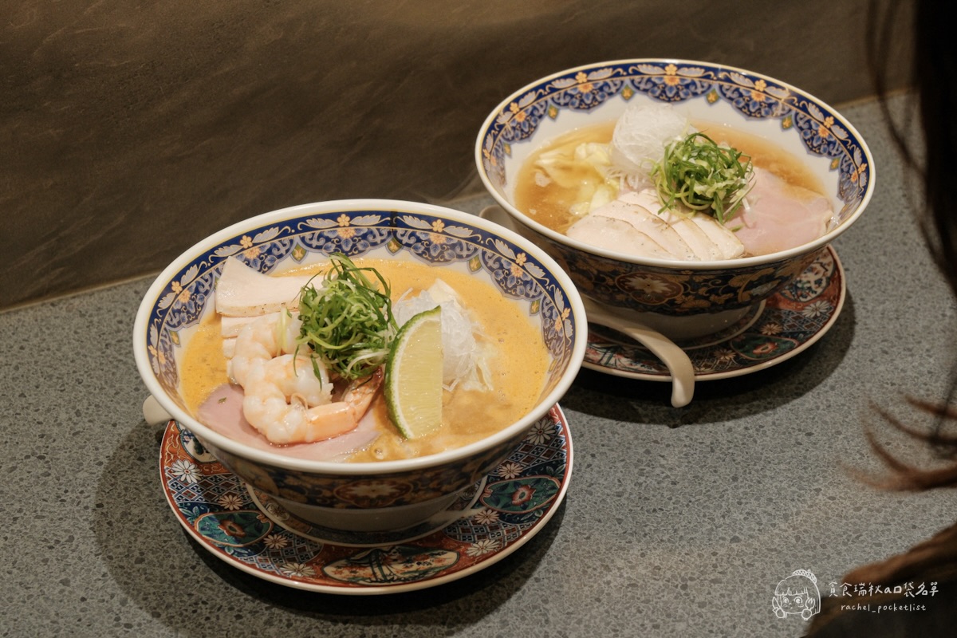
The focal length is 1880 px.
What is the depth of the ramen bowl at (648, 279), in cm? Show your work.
Opposite edges: (477, 172), (876, 172)
Actual size ≈ 21.8 cm
Size in the image = 876 - 477 = 399 px
Distance from the camera = focal length * actual size / size in the image = 1880 * 21.8 / 399 = 102.7 cm
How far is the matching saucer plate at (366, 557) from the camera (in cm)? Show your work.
Opposite edges: (161, 487), (573, 469)
Actual size ≈ 20.2 cm
Size in the image = sqrt((573 - 161)^2 + (487 - 469)^2) = 412 px
Distance from the camera = focal length * actual size / size in the image = 1880 * 20.2 / 412 = 92.2 cm
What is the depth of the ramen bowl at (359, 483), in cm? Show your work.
Opposite edges: (131, 342), (587, 342)
Actual size ≈ 21.8 cm
Size in the image = 587 - 131 = 456 px
Distance from the camera = focal length * actual size / size in the image = 1880 * 21.8 / 456 = 89.9 cm
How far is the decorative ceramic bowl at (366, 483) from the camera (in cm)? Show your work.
Opposite edges: (135, 364), (582, 364)
Actual size ≈ 21.4 cm
Size in the image = 582 - 135 = 447 px
Distance from the camera = focal length * actual size / size in the image = 1880 * 21.4 / 447 = 90.0 cm
